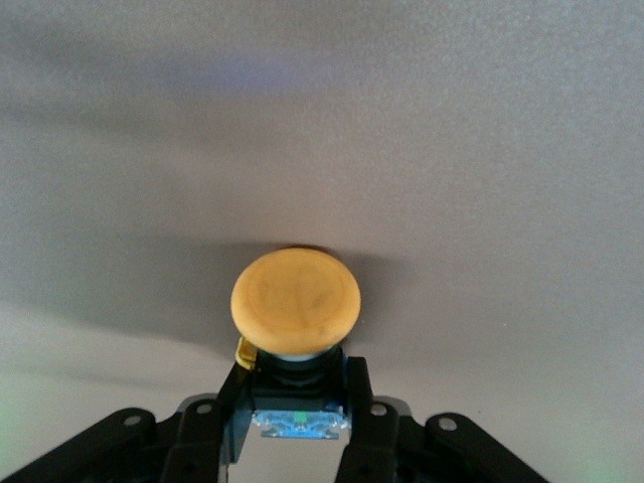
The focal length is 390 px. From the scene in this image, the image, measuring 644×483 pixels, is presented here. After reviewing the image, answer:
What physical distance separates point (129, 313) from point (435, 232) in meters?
0.119

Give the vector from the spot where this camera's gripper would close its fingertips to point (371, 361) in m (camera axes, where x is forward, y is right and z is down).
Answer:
(0.004, 0.030, -0.012)

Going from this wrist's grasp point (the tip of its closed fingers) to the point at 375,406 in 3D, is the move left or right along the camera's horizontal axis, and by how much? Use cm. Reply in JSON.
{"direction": "right", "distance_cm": 2.6}

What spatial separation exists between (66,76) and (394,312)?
12.3 centimetres

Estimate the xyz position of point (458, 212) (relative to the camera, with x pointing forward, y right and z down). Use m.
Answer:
(0.118, 0.040, -0.010)

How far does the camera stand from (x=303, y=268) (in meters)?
0.117

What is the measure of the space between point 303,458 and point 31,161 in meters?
0.209

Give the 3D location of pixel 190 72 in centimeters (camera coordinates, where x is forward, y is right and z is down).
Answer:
(9.4, -3.3, -4.2)

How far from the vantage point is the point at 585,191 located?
112 mm

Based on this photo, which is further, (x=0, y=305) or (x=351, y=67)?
(x=0, y=305)

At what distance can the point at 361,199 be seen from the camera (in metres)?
0.116

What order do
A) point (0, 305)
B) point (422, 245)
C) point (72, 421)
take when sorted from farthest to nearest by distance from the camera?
1. point (72, 421)
2. point (0, 305)
3. point (422, 245)

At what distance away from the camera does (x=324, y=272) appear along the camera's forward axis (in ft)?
0.383

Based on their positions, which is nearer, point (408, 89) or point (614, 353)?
point (408, 89)

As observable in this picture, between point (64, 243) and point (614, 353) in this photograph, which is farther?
point (614, 353)

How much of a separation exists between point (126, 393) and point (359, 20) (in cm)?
19.4

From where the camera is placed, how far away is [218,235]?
12.6 centimetres

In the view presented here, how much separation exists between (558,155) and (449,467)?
88mm

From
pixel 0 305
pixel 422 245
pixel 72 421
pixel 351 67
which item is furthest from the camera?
pixel 72 421

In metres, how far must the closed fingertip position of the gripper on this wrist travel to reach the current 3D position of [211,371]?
0.043

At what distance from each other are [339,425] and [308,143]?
103 millimetres

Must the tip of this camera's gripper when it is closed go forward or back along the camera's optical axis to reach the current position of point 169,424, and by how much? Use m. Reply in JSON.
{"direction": "back", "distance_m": 0.047}

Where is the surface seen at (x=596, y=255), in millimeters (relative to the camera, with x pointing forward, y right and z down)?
(127, 89, 3)

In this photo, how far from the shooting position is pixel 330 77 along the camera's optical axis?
0.308 feet

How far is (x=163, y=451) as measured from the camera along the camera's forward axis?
105 mm

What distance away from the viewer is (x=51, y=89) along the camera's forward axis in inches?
3.83

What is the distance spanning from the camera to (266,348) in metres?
0.108
